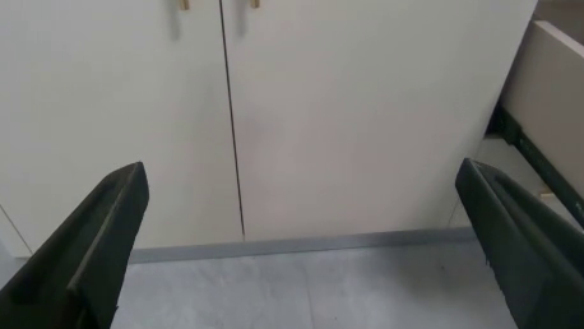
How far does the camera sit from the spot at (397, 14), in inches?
22.1 inches
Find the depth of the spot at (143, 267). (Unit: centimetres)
90.7 centimetres
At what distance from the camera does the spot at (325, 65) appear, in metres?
0.596 metres
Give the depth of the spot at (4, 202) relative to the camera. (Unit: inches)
26.7 inches
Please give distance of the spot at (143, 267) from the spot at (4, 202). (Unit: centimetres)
32.3 centimetres
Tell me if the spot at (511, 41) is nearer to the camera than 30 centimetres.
no
